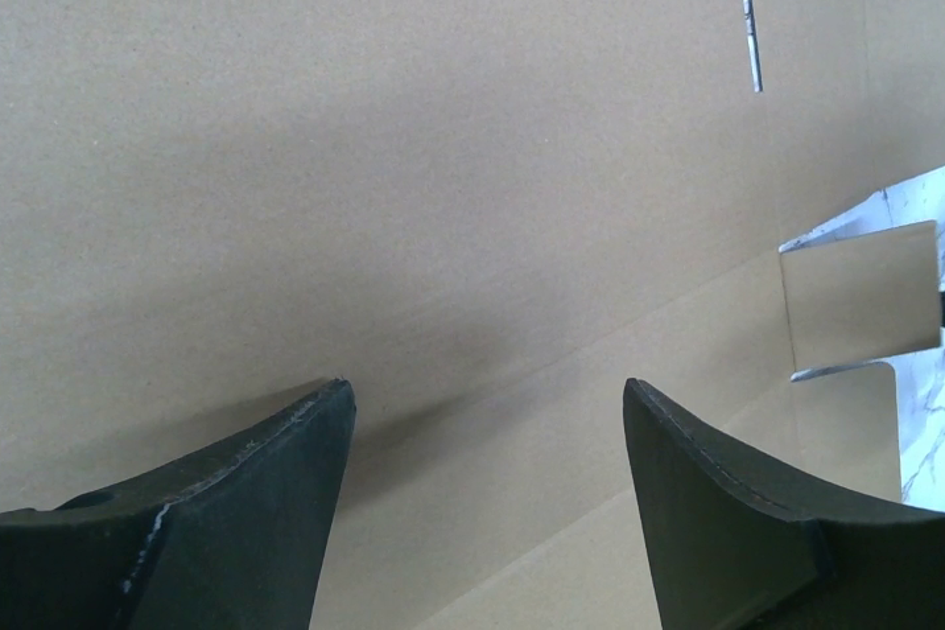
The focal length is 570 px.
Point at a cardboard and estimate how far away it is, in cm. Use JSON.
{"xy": [859, 280], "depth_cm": 23.0}
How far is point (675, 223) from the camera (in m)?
0.20
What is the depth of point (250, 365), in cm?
14.0
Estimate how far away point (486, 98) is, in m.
0.16
